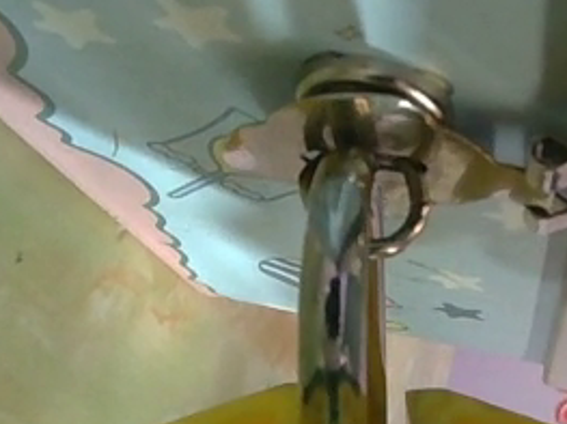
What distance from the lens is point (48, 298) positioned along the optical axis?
0.107m

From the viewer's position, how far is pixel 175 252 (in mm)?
126

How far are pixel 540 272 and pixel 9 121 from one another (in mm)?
59

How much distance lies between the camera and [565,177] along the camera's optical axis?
64 millimetres

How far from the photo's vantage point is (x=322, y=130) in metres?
0.069

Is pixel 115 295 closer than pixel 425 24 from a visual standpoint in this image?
No

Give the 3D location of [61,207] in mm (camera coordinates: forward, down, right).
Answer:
(106, -1, -27)

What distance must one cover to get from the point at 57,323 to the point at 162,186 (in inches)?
0.98

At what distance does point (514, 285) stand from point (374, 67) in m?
0.045

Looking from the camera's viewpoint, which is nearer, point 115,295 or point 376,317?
point 376,317

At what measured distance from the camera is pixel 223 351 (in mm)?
168

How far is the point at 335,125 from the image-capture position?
0.221 ft

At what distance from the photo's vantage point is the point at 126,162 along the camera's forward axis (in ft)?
0.309

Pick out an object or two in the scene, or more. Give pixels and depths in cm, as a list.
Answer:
- hasp (382,134): 6.7 cm
- silver shackle (341,287): 6.7 cm

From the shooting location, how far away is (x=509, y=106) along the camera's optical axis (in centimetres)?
6.3

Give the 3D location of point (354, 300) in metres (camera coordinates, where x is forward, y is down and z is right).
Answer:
(0.068, 0.007, 0.006)

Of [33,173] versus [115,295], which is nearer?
[33,173]
